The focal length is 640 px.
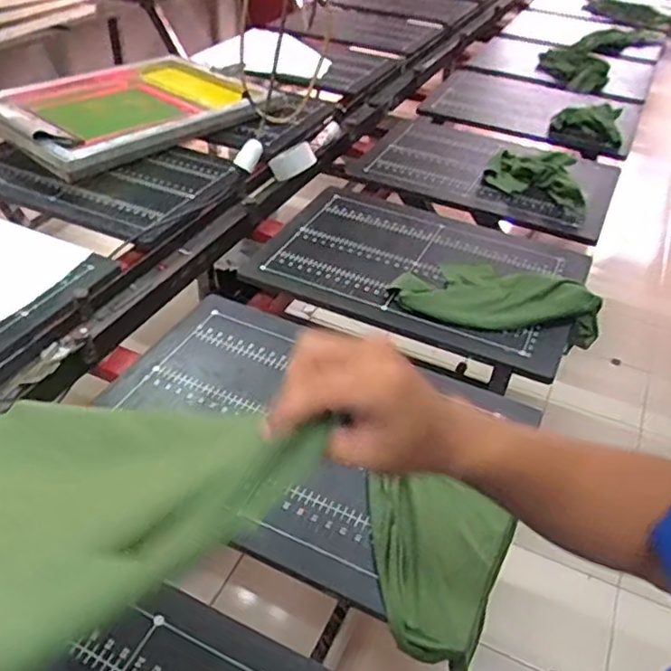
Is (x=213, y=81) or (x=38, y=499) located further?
(x=213, y=81)

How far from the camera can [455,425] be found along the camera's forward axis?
1.300ft

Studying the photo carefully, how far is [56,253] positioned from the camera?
1196mm

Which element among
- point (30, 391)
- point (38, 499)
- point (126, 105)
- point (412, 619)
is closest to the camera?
point (38, 499)

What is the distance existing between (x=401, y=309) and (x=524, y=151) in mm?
662

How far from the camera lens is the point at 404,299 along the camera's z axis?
1107 millimetres

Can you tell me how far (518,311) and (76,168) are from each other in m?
0.959

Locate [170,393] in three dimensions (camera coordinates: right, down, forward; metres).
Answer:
(-0.241, 0.085, 0.933)

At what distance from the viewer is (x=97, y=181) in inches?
54.94

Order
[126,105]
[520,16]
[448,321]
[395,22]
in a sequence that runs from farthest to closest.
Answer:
[520,16]
[395,22]
[126,105]
[448,321]

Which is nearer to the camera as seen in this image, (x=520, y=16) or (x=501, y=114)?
(x=501, y=114)

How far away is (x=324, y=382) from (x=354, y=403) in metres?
0.020

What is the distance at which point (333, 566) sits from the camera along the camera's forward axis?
2.444 ft

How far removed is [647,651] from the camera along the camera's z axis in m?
1.382

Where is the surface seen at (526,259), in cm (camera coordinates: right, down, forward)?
(36.0, -14.2, 120.0)

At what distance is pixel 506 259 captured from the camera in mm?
1200

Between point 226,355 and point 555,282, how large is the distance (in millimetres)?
587

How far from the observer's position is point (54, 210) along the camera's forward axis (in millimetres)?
1285

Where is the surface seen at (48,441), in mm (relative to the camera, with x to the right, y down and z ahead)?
(-218, 81, 485)

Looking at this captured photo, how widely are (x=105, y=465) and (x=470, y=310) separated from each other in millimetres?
775

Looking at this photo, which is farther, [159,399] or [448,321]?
[448,321]

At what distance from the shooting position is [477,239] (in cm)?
127.2

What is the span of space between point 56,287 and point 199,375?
348 mm
